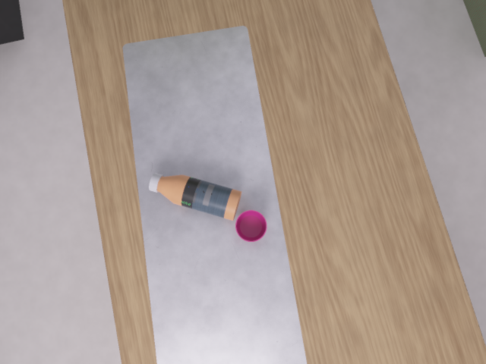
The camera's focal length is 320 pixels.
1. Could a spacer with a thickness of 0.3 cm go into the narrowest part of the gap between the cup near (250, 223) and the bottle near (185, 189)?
Yes
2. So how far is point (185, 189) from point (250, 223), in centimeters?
12.2
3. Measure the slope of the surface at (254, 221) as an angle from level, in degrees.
1
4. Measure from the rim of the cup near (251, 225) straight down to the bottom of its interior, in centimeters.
3.2
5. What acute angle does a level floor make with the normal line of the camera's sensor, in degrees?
81
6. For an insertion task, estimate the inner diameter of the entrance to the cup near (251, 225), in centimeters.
4.7
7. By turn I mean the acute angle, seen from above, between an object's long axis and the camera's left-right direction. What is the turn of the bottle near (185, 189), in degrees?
16
